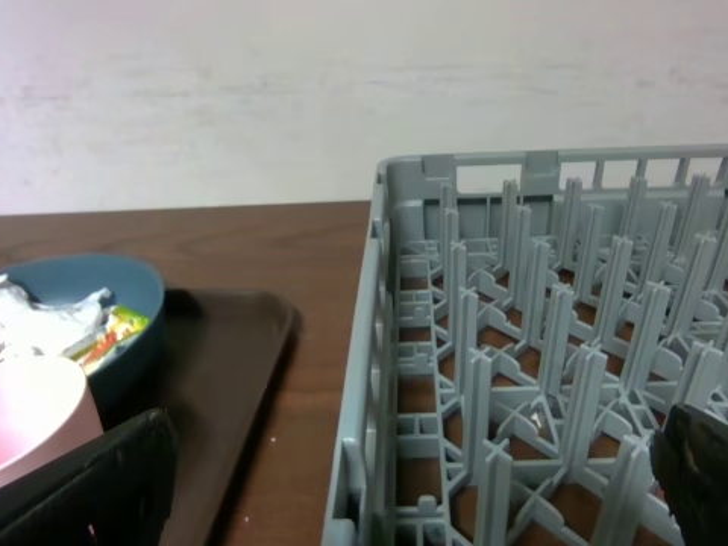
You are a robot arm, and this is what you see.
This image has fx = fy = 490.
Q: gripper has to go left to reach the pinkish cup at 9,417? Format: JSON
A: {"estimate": true}
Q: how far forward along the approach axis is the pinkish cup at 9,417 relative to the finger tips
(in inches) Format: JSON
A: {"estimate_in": 4.6}
